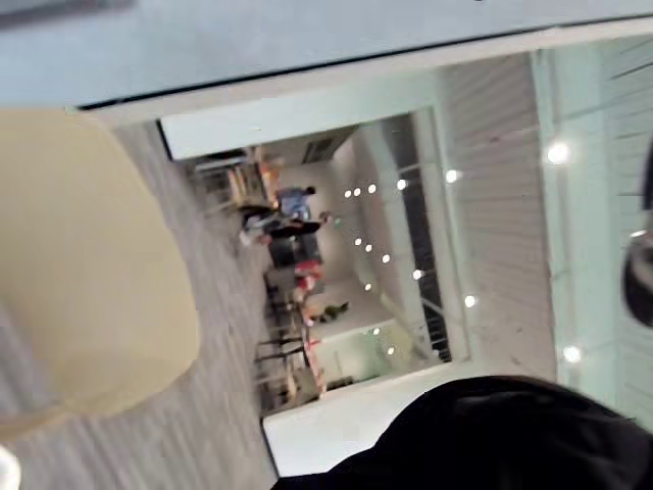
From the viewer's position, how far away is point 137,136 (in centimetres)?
52.8

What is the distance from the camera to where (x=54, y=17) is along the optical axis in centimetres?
36.0

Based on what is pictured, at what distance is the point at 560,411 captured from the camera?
0.148 metres
